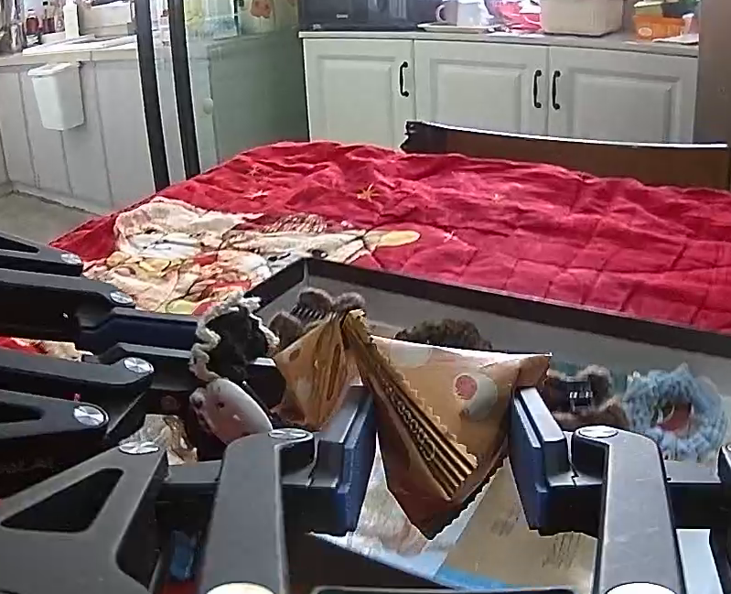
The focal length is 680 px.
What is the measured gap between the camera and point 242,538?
0.072m

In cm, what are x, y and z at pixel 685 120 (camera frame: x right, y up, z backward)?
(85.9, 47.1, -165.2)

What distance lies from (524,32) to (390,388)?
77.76 inches

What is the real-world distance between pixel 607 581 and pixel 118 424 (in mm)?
130

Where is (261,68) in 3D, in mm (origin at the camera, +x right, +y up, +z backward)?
(-380, 795, -2292)

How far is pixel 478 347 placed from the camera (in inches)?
15.32

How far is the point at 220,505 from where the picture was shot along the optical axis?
7.9 cm

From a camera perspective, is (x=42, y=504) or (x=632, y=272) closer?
(x=42, y=504)

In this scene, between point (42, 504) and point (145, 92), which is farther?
point (145, 92)

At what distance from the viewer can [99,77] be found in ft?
8.760

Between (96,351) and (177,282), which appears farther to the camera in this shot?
(177,282)

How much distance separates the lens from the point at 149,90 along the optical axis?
76.99 inches

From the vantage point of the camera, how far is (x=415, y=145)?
0.953 metres

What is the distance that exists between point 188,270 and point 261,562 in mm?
526

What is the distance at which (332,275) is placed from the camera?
0.473 metres

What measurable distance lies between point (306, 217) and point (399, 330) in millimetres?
252

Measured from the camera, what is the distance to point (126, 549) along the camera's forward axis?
7.0 cm

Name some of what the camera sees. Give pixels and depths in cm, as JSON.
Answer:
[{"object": "tan triangular pouch", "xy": [439, 404], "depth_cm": 13.4}, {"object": "red quilted cloth", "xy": [631, 239], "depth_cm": 55.2}]
